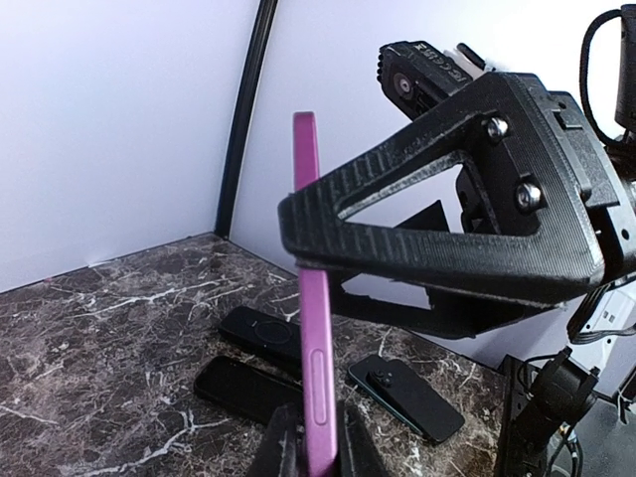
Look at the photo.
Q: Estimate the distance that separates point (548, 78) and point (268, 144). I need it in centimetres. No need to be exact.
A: 60 cm
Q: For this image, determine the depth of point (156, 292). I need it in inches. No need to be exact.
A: 21 in
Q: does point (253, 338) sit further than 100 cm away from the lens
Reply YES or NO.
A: NO
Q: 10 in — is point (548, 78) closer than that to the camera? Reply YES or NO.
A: NO
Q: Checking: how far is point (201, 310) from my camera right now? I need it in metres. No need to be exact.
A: 0.52 m
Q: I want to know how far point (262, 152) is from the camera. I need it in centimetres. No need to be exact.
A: 78 cm
